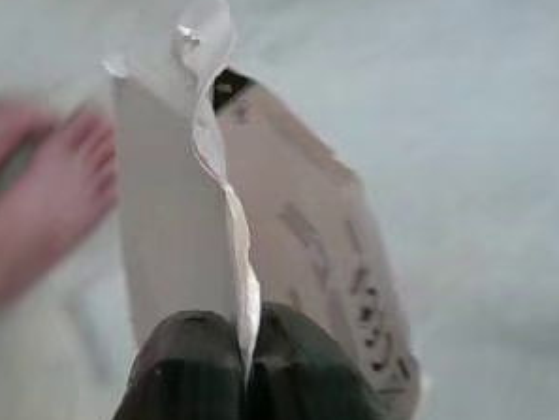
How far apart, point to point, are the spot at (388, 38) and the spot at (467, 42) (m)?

around 0.063 metres

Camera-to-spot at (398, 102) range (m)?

around 0.658 metres

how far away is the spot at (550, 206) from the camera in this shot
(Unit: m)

around 0.620 metres

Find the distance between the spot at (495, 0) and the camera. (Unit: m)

around 0.643 metres

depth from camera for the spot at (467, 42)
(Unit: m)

around 0.646 metres

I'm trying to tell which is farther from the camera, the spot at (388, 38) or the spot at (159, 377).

the spot at (388, 38)

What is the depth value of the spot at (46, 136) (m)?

around 0.745 metres

